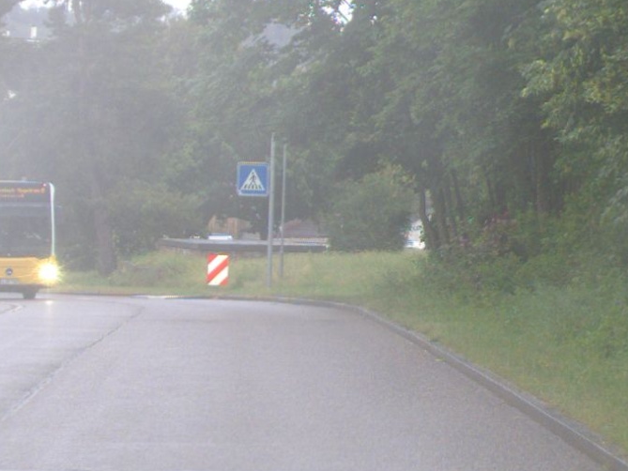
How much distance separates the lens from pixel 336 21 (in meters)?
63.3

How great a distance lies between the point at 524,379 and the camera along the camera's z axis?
25.7 meters

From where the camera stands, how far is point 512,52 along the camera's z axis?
40.6 m

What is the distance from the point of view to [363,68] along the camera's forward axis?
64.9 m

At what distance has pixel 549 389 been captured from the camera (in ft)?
77.8
